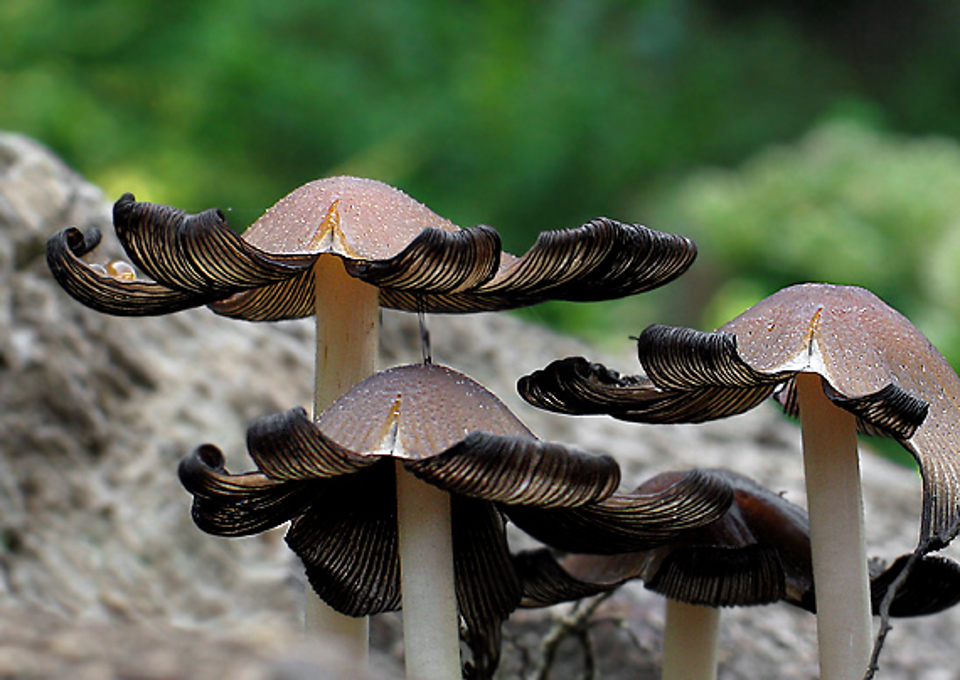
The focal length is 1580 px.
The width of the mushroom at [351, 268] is 5 cm.
